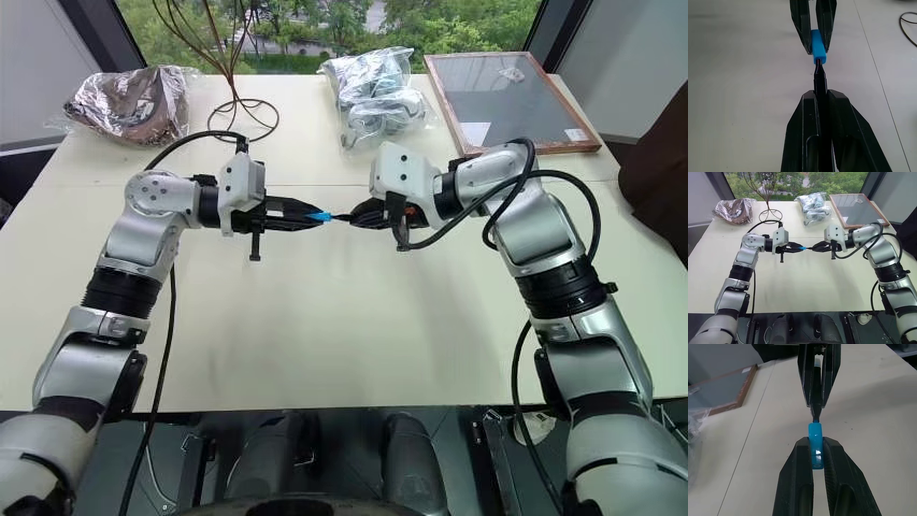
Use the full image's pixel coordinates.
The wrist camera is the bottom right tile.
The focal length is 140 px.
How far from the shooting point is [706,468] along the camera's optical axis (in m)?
0.27

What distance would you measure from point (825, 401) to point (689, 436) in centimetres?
32.3

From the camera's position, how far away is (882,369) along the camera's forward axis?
33.4 centimetres

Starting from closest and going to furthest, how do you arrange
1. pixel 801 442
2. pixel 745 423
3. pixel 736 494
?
pixel 801 442 < pixel 736 494 < pixel 745 423

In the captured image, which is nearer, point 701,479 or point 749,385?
point 701,479

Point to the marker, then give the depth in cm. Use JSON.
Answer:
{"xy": [815, 410], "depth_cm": 11.3}

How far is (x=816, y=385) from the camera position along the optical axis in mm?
121

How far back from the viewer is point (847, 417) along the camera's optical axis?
0.834ft

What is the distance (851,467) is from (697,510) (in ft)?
0.86

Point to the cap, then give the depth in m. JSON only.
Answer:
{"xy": [815, 441], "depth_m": 0.095}

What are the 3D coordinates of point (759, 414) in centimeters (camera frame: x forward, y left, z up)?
(34.6, 10.5, 3.9)

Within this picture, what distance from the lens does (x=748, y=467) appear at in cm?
24.6

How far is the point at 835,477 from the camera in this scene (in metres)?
0.06

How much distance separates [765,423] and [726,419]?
134 mm

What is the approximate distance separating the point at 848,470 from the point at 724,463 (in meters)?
0.27

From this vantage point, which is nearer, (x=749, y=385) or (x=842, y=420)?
(x=842, y=420)

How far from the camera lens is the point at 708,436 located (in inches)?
13.46

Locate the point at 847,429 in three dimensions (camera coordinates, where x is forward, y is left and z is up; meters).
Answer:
(0.238, -0.076, 0.003)

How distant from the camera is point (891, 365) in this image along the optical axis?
13.20 inches
